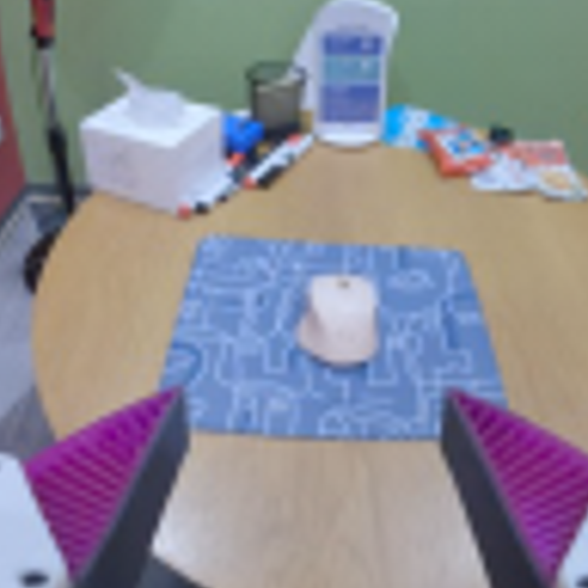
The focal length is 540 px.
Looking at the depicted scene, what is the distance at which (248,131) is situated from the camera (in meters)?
0.717

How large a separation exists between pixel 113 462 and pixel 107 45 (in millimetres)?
1629

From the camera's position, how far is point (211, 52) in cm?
146.1

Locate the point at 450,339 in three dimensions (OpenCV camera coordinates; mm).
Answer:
(148, 47, 500)

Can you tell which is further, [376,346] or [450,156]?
[450,156]

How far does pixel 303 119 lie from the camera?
0.823 m

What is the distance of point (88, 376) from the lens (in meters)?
0.450

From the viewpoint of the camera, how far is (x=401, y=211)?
2.166 feet

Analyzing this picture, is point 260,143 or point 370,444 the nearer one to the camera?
point 370,444

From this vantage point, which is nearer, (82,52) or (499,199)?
(499,199)

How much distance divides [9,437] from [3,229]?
849mm

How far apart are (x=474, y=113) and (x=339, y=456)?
56.60 inches

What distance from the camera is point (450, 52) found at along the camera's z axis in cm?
141.8

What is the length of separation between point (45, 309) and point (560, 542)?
0.514 m

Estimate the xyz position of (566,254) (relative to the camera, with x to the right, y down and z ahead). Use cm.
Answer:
(33.8, -3.9, 60.7)

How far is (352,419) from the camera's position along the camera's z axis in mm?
433

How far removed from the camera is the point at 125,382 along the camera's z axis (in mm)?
450

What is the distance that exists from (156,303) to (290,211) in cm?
21.5

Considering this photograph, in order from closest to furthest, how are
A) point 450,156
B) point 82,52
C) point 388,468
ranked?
point 388,468, point 450,156, point 82,52

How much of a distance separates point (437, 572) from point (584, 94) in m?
1.636

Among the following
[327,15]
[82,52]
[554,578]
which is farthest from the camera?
[82,52]

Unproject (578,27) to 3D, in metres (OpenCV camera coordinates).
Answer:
(0.872, -0.776, 1.313)

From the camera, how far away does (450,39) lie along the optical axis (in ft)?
4.563
